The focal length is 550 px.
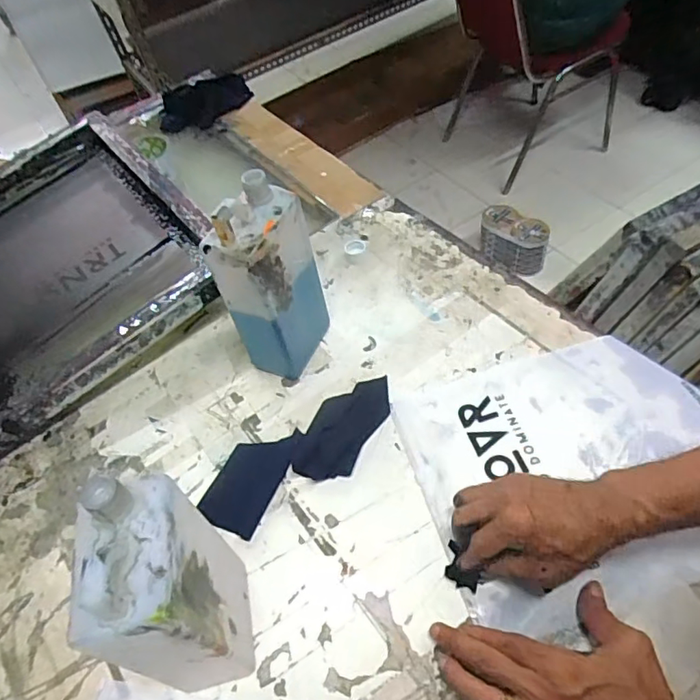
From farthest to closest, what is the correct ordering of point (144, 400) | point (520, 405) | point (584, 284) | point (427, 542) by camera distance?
point (584, 284)
point (144, 400)
point (520, 405)
point (427, 542)

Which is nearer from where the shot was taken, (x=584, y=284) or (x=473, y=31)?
(x=584, y=284)

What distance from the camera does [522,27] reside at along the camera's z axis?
1589 millimetres

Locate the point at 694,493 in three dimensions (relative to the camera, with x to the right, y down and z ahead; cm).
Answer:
(24.3, 10.1, 38.6)

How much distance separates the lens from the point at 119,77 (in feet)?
7.047

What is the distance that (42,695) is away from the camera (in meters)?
0.453

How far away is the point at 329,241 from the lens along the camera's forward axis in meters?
0.743

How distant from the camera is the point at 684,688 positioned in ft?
1.320

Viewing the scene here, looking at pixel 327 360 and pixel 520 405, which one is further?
pixel 327 360

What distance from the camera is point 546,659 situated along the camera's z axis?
387 mm

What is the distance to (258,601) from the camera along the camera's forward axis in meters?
0.480

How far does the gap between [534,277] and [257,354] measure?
1336mm

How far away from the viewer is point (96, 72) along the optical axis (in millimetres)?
2178

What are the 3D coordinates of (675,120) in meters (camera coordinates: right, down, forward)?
(1.149, -0.811, 1.932)

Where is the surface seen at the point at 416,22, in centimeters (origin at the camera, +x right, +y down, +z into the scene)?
(30.1, -149.1, 249.5)

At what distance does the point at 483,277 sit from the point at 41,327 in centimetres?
55.6

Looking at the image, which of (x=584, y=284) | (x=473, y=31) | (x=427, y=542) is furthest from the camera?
(x=473, y=31)

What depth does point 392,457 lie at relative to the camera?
546 millimetres

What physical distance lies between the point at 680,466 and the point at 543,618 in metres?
0.162

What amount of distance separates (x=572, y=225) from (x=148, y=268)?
4.799ft

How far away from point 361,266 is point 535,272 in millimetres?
1171

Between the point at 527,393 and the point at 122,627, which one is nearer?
the point at 122,627

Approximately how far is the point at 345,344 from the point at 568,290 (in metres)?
0.924
